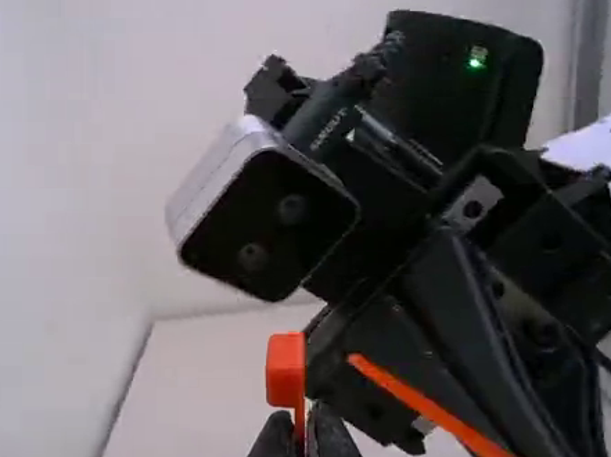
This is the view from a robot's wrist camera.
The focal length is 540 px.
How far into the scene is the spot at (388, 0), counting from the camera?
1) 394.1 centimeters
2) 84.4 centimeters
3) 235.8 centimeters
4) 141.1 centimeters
2
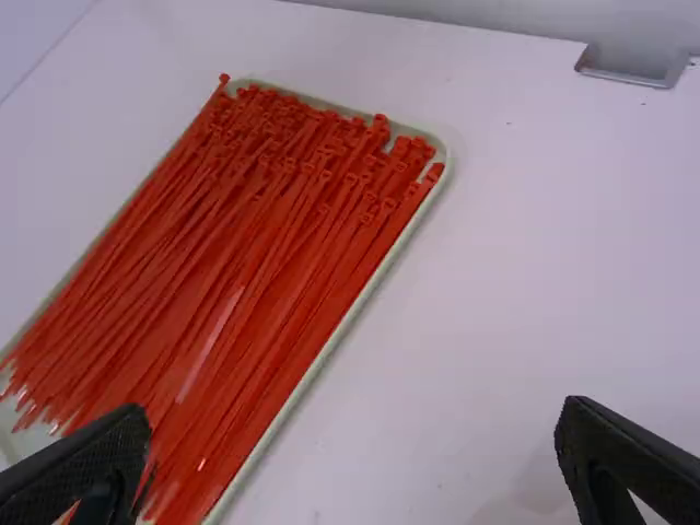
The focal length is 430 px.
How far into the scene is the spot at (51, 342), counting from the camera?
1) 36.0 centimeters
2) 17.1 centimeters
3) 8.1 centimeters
1
